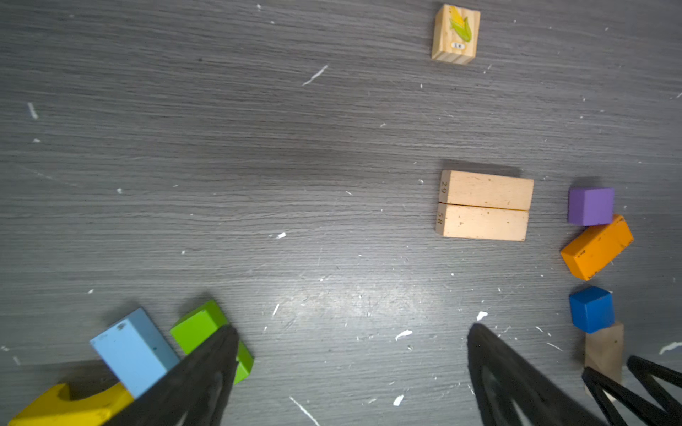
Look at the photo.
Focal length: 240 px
Query: Hauling the purple cube at (590, 201) over to the plain tan block at (479, 190), which side of the purple cube at (590, 201) is the trailing side, left or right?
Result: right
Query: Is this statement false or true: the plain tan block at (479, 190) is not to the right of the green brick at (204, 320)?
Result: false
Query: Reading the image from right to left, which do you come to first, the purple cube at (590, 201) or the green brick at (204, 320)?
Result: the purple cube
Query: Would the orange brick at (602, 241) survive a crop that discards the right half of the image?
Result: no
Query: To slide the orange brick at (602, 241) away from the centre of the photo, which side of it should I push, right or left?
Result: left
